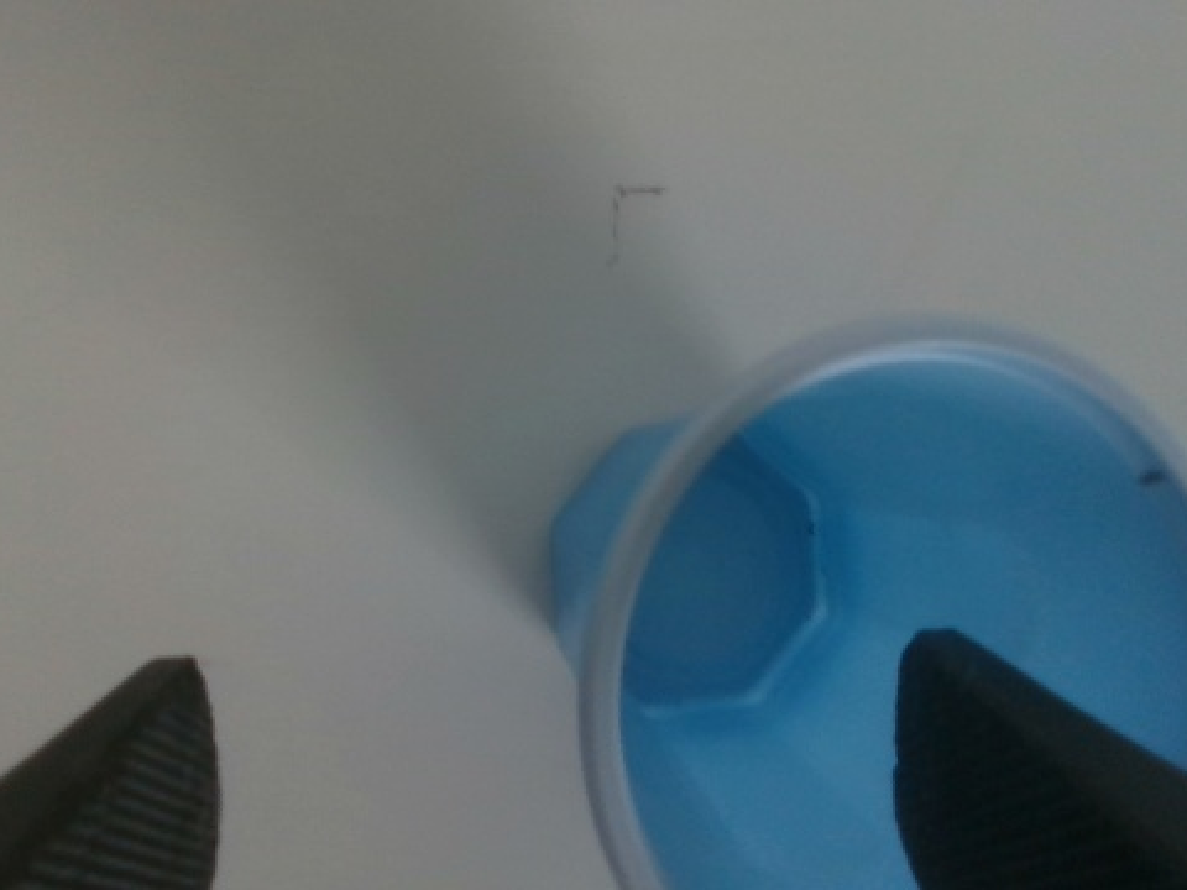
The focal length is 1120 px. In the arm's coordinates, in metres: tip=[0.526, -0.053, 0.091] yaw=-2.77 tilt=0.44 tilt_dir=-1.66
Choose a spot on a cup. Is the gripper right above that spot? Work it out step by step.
Cup: at (923, 569)
Where the gripper would land: (488, 641)
Gap right in the picture ≈ 0.063 m
Gap up in the picture ≈ 0.010 m
Picture right, in the arm's axes = (cos(yaw), sin(yaw)) = (cos(-2.77), sin(-2.77)) = (-0.932, -0.363)
Picture up, in the arm's axes = (-sin(yaw), cos(yaw)) = (0.363, -0.932)
Move = gap right × picture right + gap up × picture up = 0.063 × (-0.932, -0.363) + 0.010 × (0.363, -0.932) = (-0.055, -0.032) m
New position = tip + move = (0.526, -0.053) + (-0.055, -0.032) = (0.471, -0.085) m
Length of the move = √((-0.055)² + (-0.032)²) = 0.064 m
Lined up (within 0.02 m)? 0.064 ≥ 0.02, so no
